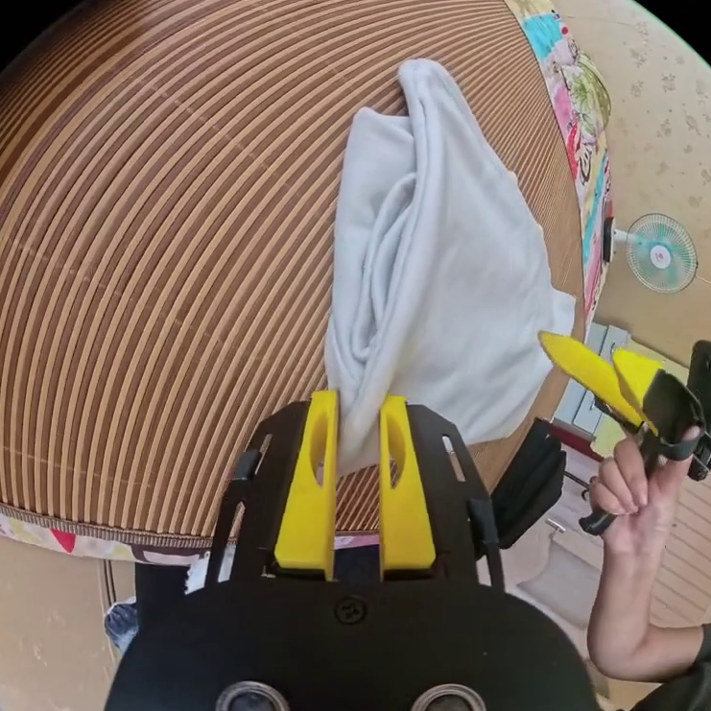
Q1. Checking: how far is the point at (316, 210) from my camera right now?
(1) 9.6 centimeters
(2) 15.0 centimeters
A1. 2

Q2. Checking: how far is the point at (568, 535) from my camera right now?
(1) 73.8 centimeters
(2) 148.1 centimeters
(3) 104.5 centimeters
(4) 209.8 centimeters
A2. 2

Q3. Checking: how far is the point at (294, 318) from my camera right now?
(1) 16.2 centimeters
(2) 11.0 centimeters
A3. 1

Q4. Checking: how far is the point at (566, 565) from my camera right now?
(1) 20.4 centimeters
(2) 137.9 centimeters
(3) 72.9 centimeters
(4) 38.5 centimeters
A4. 2

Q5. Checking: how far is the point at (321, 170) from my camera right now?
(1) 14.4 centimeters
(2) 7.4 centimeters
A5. 1

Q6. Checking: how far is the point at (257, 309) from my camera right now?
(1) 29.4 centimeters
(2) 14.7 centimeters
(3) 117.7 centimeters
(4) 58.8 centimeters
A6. 2

